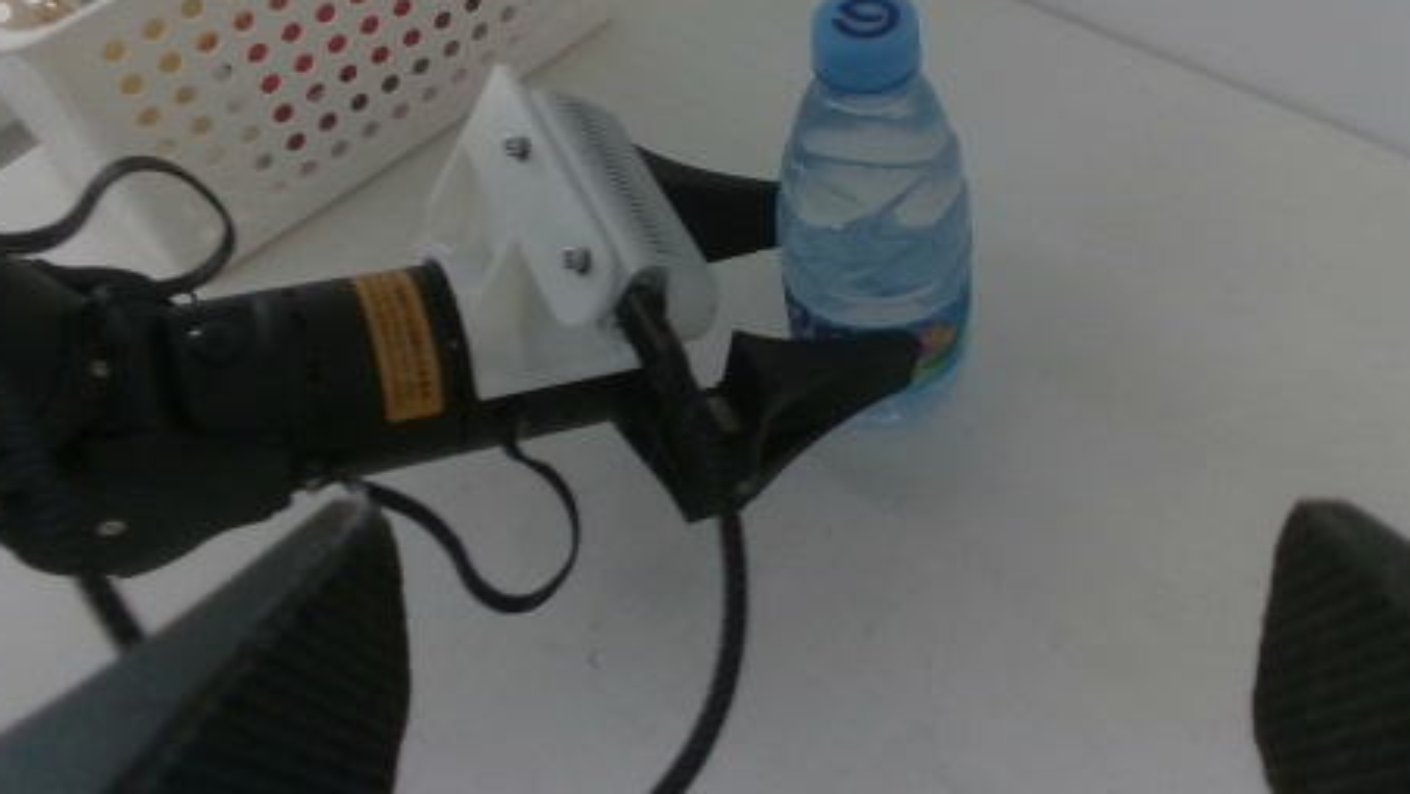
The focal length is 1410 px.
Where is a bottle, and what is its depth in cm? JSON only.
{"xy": [870, 182], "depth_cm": 41.8}
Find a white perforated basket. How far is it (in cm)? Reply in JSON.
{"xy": [273, 64], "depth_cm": 52.9}
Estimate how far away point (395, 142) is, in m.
0.60
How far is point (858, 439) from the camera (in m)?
0.50
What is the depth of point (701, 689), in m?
0.45
